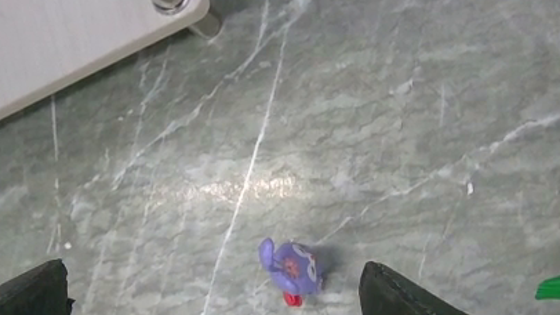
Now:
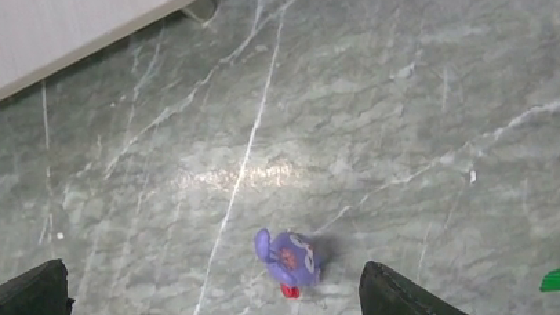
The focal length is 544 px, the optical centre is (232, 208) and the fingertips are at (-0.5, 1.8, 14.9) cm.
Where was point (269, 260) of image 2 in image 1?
[273, 269]
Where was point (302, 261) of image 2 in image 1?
[305, 270]
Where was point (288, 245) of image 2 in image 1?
[291, 254]
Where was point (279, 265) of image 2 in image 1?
[282, 274]
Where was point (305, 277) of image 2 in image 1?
[308, 285]
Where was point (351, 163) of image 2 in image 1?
[351, 176]
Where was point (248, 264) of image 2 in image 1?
[252, 273]
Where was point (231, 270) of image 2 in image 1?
[235, 279]
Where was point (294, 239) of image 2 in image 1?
[297, 249]
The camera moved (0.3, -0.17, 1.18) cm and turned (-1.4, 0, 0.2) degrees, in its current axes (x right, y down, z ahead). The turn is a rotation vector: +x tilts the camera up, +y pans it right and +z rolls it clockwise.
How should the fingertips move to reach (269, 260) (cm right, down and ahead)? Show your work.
Match in image 1: (273, 269)
Lens distortion: small
Without the rotation = (273, 269) rotated by (1.4, 0, -0.2) degrees = (273, 255)
Shift in y = 255 − 260 = -5 px, too small to triangulate
Estimated depth ≈ 32.9 cm
Right of the camera = (x − centre x) × depth ÷ focal length = (269 − 232) × 32.9 ÷ 544 = 2.2 cm
Down from the camera = (y − centre y) × depth ÷ focal length = (260 − 208) × 32.9 ÷ 544 = 3.1 cm
Offset = (right, down, depth) − fingertips = (2.2, 3.1, 32.9) − (-0.5, 1.8, 14.9) = (2.7, 1.3, 18.0) cm
Between the fingers? no
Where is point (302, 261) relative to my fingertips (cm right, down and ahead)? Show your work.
Match in image 1: (305, 270)
Lens distortion: small
Without the rotation = (305, 270) rotated by (1.4, 0, -0.2) degrees = (305, 256)
Shift in y = 256 − 261 = -5 px, too small to triangulate
Estimated depth ≈ 34.8 cm
Right of the camera = (x − centre x) × depth ÷ focal length = (302 − 232) × 34.8 ÷ 544 = 4.5 cm
Down from the camera = (y − centre y) × depth ÷ focal length = (261 − 208) × 34.8 ÷ 544 = 3.4 cm
Offset = (right, down, depth) − fingertips = (4.5, 3.4, 34.8) − (-0.5, 1.8, 14.9) = (5.0, 1.6, 19.9) cm
Between the fingers? no
